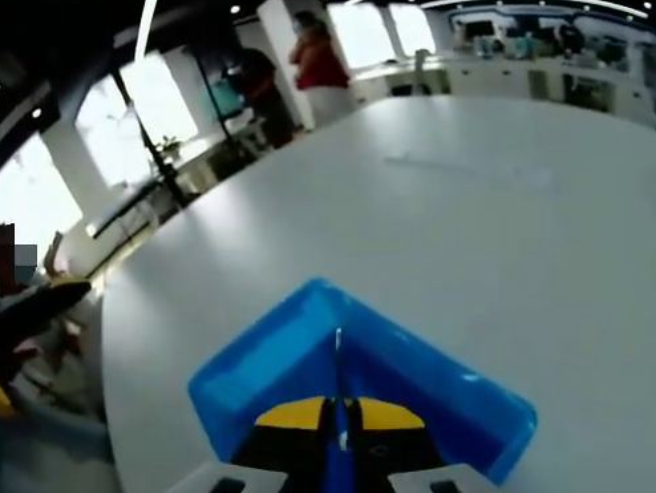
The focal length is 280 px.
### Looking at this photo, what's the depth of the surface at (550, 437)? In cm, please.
9.5 cm

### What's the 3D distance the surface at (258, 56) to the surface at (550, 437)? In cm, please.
258.7 cm

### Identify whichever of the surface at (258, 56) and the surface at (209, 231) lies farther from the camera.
the surface at (258, 56)

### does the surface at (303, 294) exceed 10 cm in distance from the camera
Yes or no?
yes

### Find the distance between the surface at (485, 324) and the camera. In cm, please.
17.8 cm

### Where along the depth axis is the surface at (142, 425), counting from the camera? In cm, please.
19.0 cm

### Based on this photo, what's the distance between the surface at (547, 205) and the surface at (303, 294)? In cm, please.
28.7 cm

